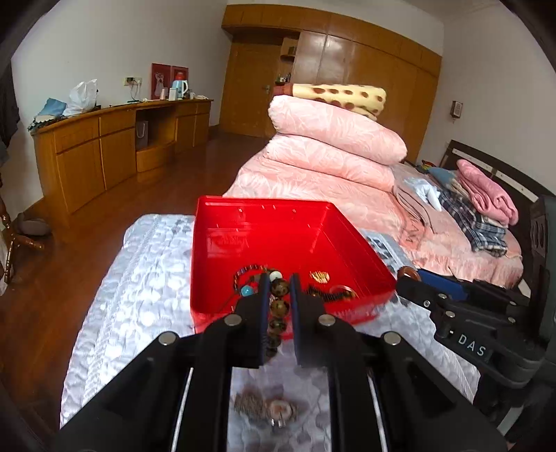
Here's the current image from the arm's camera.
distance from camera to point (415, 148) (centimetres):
282
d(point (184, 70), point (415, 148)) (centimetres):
368
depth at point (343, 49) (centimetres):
227
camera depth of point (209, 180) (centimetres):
173
